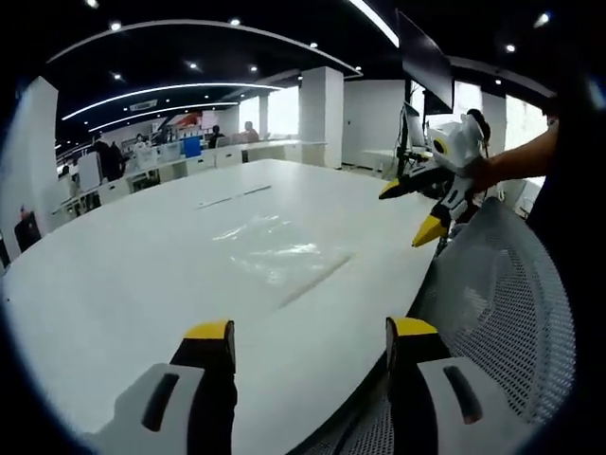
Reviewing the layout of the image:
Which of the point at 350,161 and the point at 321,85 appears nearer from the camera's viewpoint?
the point at 321,85

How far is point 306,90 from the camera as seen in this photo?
3829 mm

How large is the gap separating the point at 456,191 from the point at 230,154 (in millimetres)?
2656

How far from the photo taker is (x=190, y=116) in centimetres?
480.1

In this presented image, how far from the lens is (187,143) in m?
1.993

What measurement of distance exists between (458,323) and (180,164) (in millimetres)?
2862

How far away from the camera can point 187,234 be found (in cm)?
41.0

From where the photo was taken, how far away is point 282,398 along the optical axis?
13.7 cm

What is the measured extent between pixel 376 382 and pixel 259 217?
1.427 feet

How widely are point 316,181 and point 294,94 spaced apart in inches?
198.04

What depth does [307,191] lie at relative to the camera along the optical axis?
697mm

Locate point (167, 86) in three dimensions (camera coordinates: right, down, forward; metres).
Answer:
(-3.493, -3.479, 3.108)

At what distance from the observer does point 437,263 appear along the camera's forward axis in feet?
1.006

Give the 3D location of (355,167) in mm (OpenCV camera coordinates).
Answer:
(1212, -1507, 4833)

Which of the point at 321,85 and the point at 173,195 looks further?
the point at 321,85

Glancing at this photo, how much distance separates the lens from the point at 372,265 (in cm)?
32.6
